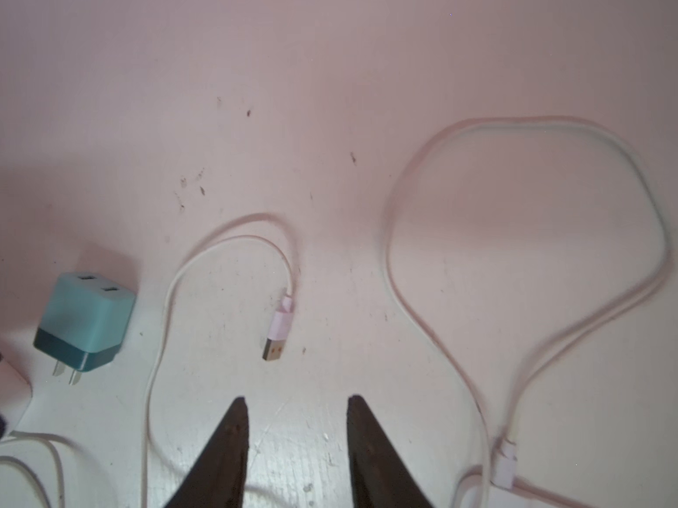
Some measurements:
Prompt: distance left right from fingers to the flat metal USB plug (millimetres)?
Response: 15 millimeters left

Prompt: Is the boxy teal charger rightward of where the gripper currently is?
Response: nope

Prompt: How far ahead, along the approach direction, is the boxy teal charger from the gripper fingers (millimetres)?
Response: about 72 millimeters

